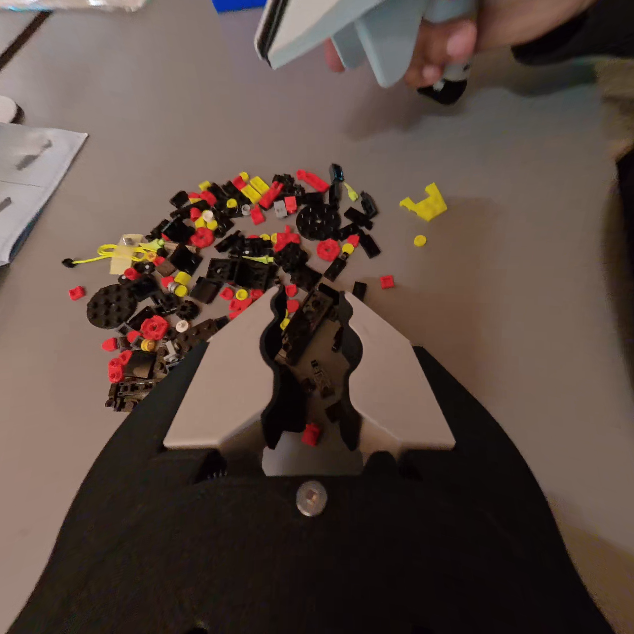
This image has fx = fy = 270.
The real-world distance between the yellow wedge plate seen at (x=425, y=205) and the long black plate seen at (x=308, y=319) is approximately 12 cm.
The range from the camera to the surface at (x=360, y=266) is 18 cm.
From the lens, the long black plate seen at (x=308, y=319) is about 16 cm away.
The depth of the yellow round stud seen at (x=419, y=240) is 18 cm.
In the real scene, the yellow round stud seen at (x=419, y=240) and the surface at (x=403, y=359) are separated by 12 cm, point to point.
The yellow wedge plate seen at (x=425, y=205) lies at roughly 19 cm from the camera.
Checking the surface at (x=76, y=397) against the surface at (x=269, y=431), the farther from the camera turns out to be the surface at (x=76, y=397).
